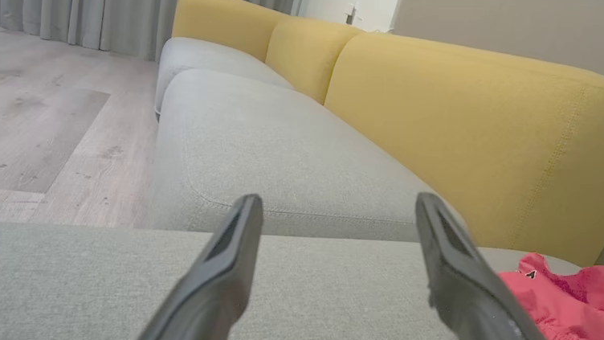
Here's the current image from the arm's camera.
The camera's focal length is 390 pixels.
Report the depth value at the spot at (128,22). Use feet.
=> 10.4 feet
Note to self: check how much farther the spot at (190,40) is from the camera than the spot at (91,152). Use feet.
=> 3.3 feet
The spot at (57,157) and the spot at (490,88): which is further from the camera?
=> The spot at (57,157)
